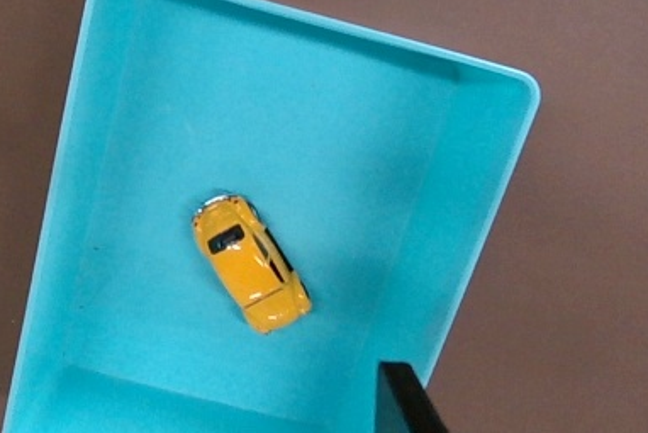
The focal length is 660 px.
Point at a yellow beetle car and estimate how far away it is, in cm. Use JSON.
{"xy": [250, 262], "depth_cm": 44.1}
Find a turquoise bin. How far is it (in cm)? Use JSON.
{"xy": [374, 143], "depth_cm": 45.1}
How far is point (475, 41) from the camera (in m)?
0.432
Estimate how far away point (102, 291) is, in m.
0.488
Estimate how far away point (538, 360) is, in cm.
49.2
